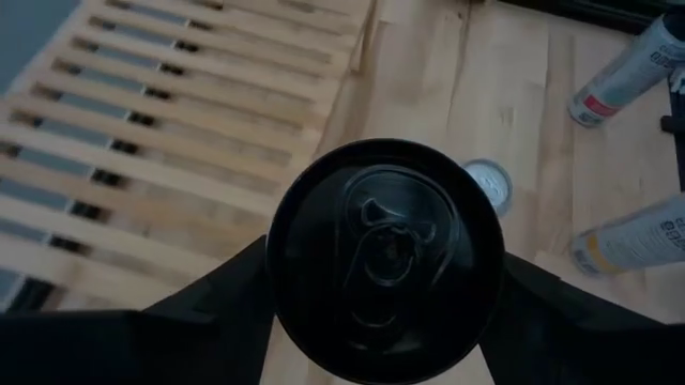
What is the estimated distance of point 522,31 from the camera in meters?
0.582

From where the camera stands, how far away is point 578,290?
0.232ft

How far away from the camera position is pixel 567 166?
48.4 centimetres

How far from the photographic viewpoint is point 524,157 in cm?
48.4

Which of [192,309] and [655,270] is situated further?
[655,270]

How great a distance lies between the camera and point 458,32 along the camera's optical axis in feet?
1.872

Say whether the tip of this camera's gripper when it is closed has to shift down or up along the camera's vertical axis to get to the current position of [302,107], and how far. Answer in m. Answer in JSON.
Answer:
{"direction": "up", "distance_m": 0.094}

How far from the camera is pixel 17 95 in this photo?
0.268 m

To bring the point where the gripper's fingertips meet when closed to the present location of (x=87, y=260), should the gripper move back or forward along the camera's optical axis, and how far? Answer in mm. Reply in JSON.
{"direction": "forward", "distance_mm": 115}

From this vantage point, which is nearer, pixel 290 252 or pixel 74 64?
pixel 290 252

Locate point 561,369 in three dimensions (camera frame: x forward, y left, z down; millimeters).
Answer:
(63, -40, 32)

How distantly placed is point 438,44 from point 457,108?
0.126 metres

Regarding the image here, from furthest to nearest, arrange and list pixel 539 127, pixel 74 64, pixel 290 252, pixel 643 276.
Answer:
1. pixel 539 127
2. pixel 643 276
3. pixel 74 64
4. pixel 290 252

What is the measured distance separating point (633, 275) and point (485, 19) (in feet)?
1.468

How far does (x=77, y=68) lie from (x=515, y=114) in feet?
1.734

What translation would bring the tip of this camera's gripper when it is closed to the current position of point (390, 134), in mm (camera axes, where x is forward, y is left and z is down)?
(375, -53, -106)

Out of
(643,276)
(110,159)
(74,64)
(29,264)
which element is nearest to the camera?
(29,264)

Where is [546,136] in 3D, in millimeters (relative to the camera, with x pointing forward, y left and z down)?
(501, -293, -87)

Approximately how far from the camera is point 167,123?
0.895 ft

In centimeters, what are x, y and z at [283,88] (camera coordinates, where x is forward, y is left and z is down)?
(29.4, 5.3, -9.2)

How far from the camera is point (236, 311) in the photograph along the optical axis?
0.068 metres

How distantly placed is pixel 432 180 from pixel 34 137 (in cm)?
30.6

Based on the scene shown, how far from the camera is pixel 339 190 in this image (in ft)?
0.294

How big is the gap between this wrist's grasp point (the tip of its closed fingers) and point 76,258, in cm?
21.8

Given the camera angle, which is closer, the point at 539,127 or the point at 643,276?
the point at 643,276

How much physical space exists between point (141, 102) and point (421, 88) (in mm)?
380

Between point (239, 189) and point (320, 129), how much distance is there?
0.081 metres
